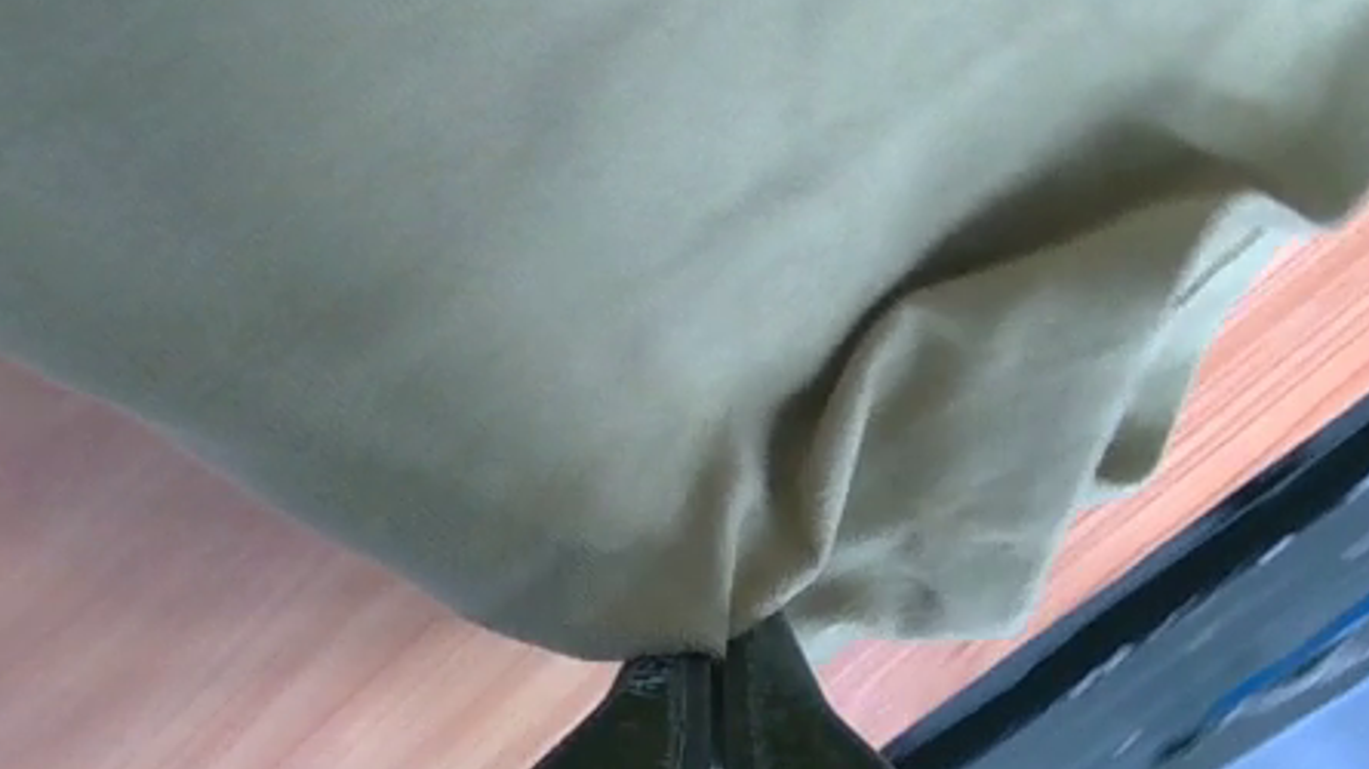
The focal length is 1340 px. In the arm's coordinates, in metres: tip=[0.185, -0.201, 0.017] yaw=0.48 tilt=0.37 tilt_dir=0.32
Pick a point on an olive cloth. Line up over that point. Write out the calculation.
Olive cloth: at (622, 118)
Going straight down, the gripper lands at: (687, 537)
Offset right in the image ≈ -0.006 m
Offset up in the image ≈ 0.067 m
Image right, in the arm's axes = (cos(yaw), sin(yaw)) = (cos(0.48), sin(0.48)) = (0.887, 0.462)
Image up, in the arm's axes = (-sin(yaw), cos(yaw)) = (-0.462, 0.887)
Move = offset right · image right + offset up · image up = -0.006 · (0.887, 0.462) + 0.067 · (-0.462, 0.887) = (-0.036, 0.057) m
New position = tip + move = (0.185, -0.201) + (-0.036, 0.057) = (0.149, -0.144) m
Length of the move = √((-0.036)² + 0.057²) = 0.067 m
Lined up before the move (within 0.02 m)? 0.067 ≥ 0.02, so no
